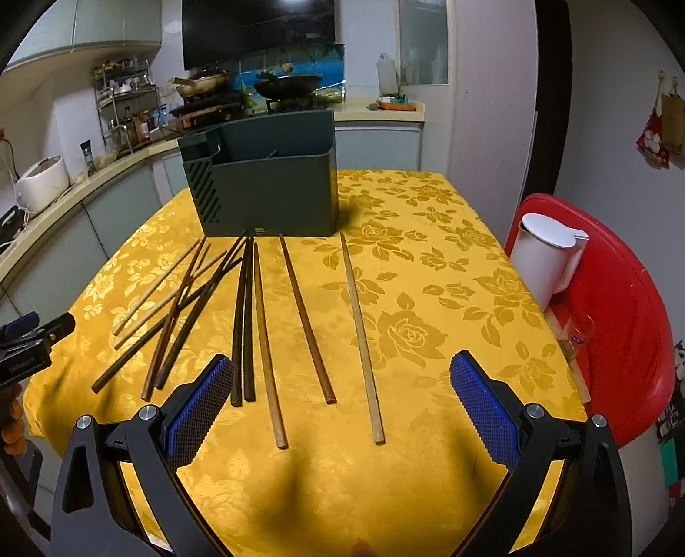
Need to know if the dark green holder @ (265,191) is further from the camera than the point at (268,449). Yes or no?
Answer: Yes.
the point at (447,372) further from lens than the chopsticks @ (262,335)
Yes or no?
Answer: No.
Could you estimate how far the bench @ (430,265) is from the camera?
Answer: 0.302 metres from the camera.
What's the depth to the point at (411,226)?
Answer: Estimated at 0.373 metres.
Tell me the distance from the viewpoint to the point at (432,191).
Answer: Roughly 0.479 metres from the viewpoint.
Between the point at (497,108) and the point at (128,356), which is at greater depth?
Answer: That's the point at (497,108).
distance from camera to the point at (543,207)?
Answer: I'd say 0.535 metres.
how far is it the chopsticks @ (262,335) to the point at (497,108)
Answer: Around 0.863 metres, point to point.
